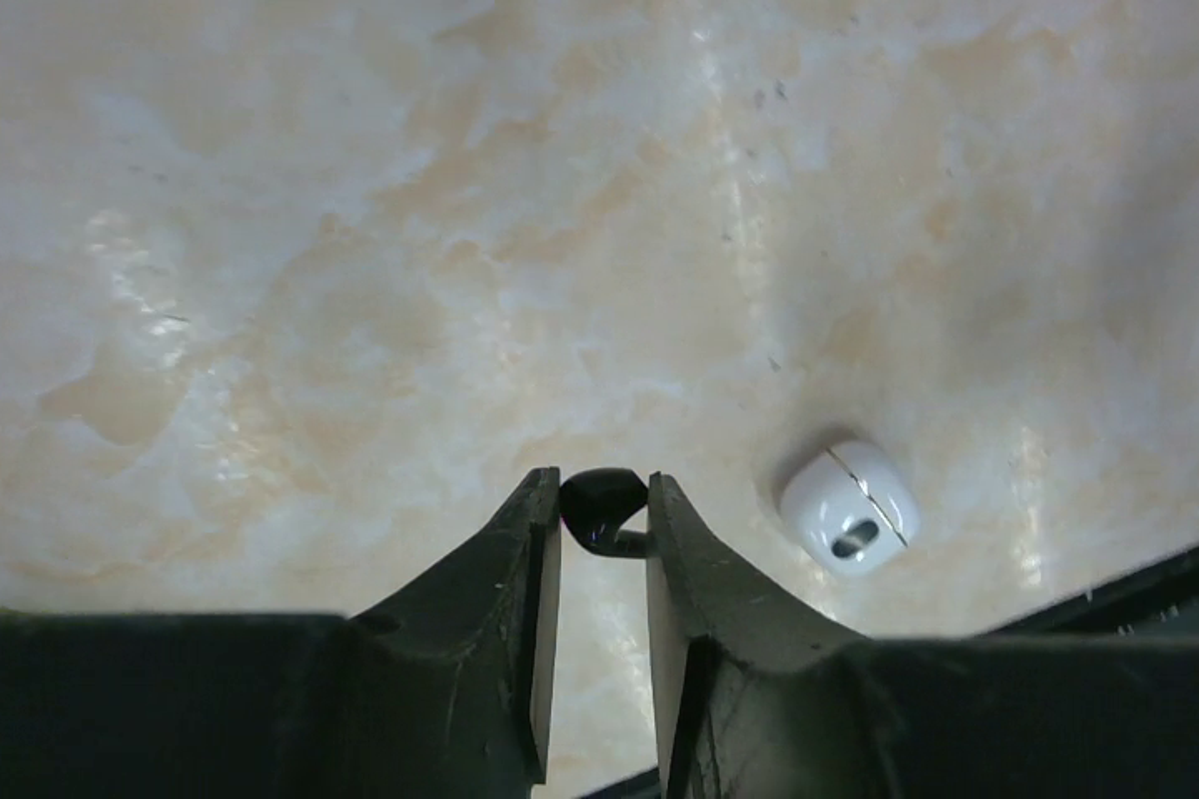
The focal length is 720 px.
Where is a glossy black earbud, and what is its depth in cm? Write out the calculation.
Position in the image: (605, 491)
Edges: (603, 468), (603, 555)
Span in pixels = 555 - 468 = 87 px
Real span ≈ 1.9 cm
Distance from the camera = focal length * real span / span in pixels = 720 * 1.9 / 87 = 15.7 cm
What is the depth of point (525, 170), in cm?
20.4
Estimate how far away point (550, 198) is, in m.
0.209
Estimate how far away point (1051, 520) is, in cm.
31.6
